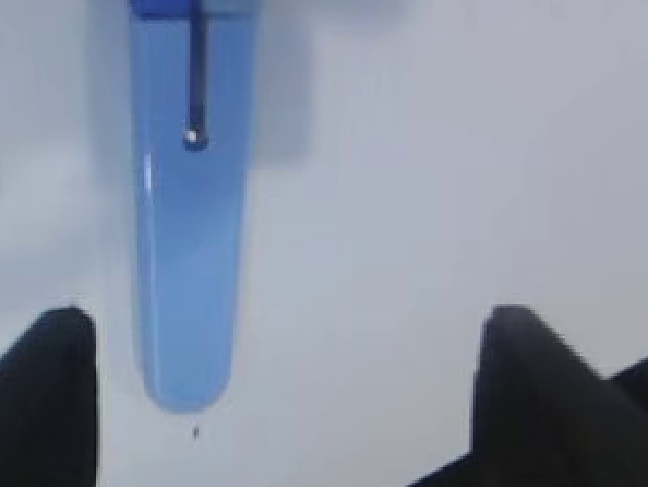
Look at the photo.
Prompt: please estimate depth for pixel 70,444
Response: 4.2 inches.

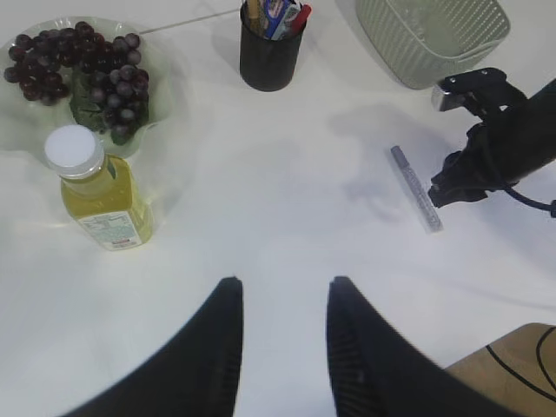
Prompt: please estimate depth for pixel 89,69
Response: 20.6 inches.

